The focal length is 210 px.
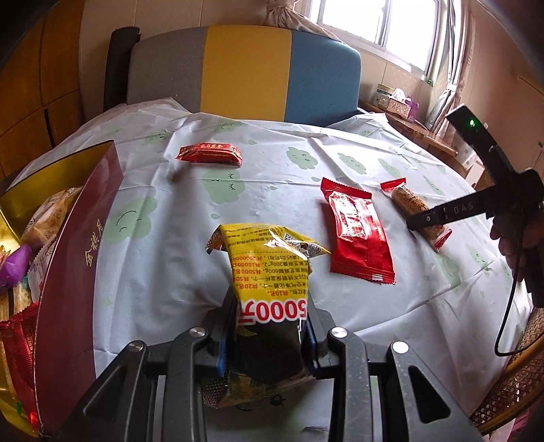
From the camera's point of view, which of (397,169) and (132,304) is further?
(397,169)

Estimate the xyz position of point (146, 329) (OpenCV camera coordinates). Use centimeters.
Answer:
(-7.4, 5.6, 10.4)

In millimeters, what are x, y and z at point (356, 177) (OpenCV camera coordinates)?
(126, -85, 268)

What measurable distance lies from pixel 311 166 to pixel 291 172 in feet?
0.125

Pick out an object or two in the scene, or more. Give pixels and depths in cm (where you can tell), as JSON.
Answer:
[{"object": "wicker chair", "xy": [509, 381]}, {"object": "small red snack", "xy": [211, 153], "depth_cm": 22.6}, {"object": "flat red packet", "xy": [356, 231], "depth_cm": 16.6}]

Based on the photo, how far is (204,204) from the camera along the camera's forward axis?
0.598 ft

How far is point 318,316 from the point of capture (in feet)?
0.289

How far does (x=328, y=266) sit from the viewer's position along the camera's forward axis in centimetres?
15.4

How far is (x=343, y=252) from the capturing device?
153mm

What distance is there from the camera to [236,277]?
0.292ft

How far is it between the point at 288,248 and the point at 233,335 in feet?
0.158

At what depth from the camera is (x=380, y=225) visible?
179 mm

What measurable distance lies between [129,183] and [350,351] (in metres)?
0.250

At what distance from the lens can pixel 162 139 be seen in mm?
279

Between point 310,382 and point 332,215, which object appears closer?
point 310,382

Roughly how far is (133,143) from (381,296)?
15.66 inches

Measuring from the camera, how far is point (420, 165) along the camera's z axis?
15.86 inches

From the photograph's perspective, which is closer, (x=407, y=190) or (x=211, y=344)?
(x=211, y=344)
